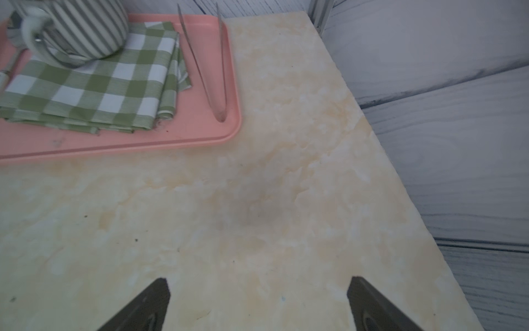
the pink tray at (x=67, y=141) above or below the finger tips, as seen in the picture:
above
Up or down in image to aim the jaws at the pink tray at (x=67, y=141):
up
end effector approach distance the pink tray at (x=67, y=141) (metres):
0.142
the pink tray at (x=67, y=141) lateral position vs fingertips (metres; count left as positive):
+0.225
